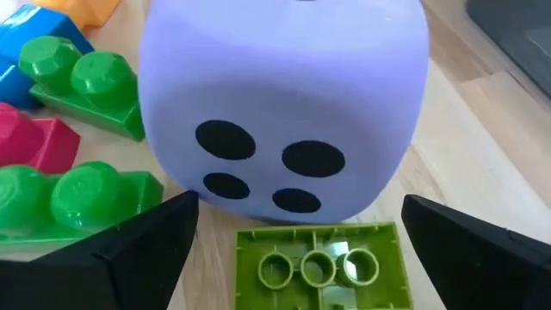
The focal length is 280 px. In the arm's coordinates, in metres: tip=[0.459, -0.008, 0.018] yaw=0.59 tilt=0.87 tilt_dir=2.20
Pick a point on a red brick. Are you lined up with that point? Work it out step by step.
Red brick: pixel (30, 142)
Going straight down, the gripper lands at: (303, 209)
Error right in the picture: about -0.126 m
Error up in the picture: about 0.031 m
Picture right, in the arm's axes = (cos(yaw), sin(yaw)) = (cos(0.59), sin(0.59)) = (0.831, 0.556)
Picture up, in the arm's axes = (-sin(yaw), cos(yaw)) = (-0.556, 0.831)
Move = error right * picture right + error up * picture up = -0.126 * (0.831, 0.556) + 0.031 * (-0.556, 0.831) = (-0.122, -0.044) m
New position = tip + move = (0.459, -0.008) + (-0.122, -0.044) = (0.337, -0.052) m
Length of the move = sqrt((-0.122)^2 + (-0.044)^2) = 0.130 m
Lined up (within 0.02 m)? 0.130 >= 0.02, so no
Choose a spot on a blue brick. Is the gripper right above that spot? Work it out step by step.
Blue brick: pixel (31, 27)
Going straight down, the gripper lands at: (303, 209)
Error right in the picture: about -0.147 m
Error up in the picture: about 0.100 m
Picture right, in the arm's axes = (cos(yaw), sin(yaw)) = (cos(0.59), sin(0.59)) = (0.831, 0.556)
Picture up, in the arm's axes = (-sin(yaw), cos(yaw)) = (-0.556, 0.831)
Move = error right * picture right + error up * picture up = -0.147 * (0.831, 0.556) + 0.100 * (-0.556, 0.831) = (-0.178, 0.001) m
New position = tip + move = (0.459, -0.008) + (-0.178, 0.001) = (0.281, -0.007) m
Length of the move = sqrt((-0.178)^2 + 0.001^2) = 0.178 m
Lined up (within 0.02 m)? 0.178 >= 0.02, so no
